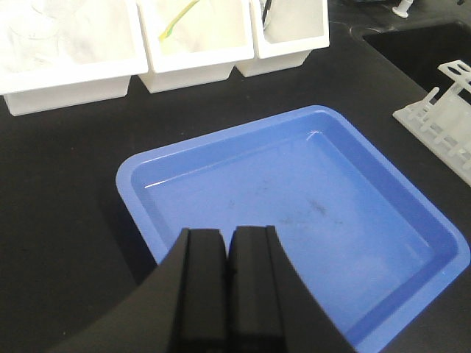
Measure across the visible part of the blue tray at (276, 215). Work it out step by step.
True size ≈ 26.4 cm
Endpoints: (197, 138), (396, 333)
Size in the image = √((396 − 197)² + (333 − 138)²) = 279 px
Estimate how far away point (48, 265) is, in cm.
30.8
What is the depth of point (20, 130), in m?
0.388
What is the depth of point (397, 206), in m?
0.456
